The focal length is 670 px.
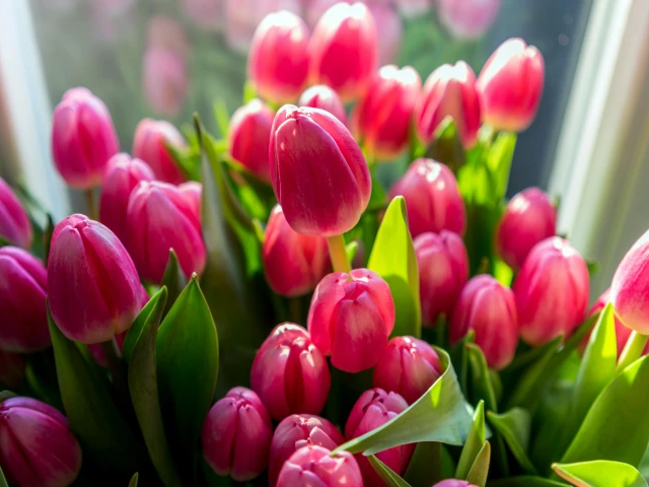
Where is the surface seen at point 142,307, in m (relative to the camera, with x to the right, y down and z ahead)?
(-0.10, 0.04, 0.37)

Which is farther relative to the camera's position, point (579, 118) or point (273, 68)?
point (579, 118)

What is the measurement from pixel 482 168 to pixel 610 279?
209 mm

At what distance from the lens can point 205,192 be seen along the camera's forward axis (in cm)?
40

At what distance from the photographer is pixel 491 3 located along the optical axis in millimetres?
649

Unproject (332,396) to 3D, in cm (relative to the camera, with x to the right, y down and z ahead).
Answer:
(0, 10, 42)

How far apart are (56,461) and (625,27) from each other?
516mm

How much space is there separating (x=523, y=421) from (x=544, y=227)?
0.14 metres

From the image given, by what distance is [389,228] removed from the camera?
0.37 meters

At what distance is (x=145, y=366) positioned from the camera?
0.33m

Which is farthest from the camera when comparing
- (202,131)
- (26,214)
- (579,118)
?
(579,118)

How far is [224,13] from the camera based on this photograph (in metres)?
0.65

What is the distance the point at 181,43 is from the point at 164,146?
0.19 metres

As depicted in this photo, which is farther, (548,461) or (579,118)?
(579,118)

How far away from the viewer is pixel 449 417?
0.33 m

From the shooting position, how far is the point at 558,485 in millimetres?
363

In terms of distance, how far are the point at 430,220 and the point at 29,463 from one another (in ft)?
0.93

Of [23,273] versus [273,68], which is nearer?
[23,273]

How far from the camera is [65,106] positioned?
0.46m

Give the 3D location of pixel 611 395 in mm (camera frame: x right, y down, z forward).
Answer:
(159, 84, 374)

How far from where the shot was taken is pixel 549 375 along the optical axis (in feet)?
1.48

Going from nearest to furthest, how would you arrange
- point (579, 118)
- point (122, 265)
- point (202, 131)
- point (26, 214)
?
1. point (122, 265)
2. point (202, 131)
3. point (26, 214)
4. point (579, 118)

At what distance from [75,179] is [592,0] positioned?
0.49m
